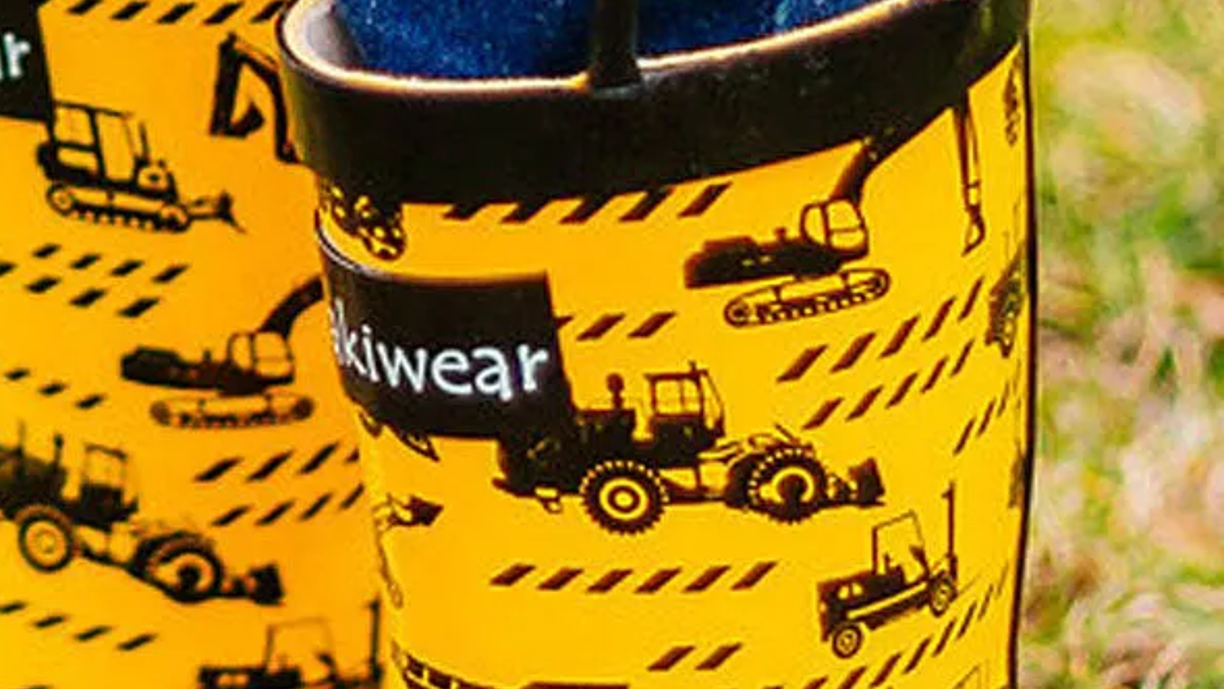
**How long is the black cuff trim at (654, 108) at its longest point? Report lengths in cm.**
9.6 cm.

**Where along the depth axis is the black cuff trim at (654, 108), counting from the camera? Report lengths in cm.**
65.5 cm.

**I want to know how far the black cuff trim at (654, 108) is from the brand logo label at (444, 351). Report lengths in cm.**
4.7 cm.

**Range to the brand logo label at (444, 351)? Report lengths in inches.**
26.8 in.

